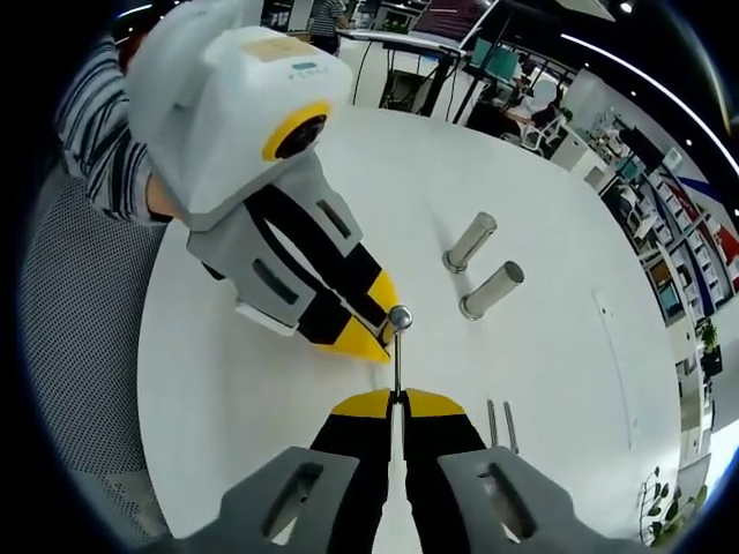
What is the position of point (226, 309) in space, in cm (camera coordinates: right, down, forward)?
(-12.1, 2.1, 16.0)

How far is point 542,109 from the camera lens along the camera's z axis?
1.548 meters

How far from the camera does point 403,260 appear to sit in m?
0.224

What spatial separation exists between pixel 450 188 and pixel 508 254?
0.117 metres

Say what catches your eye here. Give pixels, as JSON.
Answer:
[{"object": "thin steel cotter pin", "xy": [398, 361]}]

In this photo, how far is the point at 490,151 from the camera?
16.95 inches

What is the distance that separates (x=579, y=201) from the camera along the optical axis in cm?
49.0

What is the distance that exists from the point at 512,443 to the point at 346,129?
17.80 inches

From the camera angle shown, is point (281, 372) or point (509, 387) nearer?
point (281, 372)

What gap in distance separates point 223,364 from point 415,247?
19.6cm

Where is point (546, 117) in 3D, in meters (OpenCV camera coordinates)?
(1.583, -1.612, 1.578)

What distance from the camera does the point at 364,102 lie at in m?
1.536

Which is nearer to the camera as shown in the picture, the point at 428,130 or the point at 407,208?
the point at 407,208

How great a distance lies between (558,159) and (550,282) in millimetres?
3529

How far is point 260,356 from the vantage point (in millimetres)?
152

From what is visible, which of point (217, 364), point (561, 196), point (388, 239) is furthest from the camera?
point (561, 196)

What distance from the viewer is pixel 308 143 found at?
76 millimetres

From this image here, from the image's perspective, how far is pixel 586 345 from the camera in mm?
234
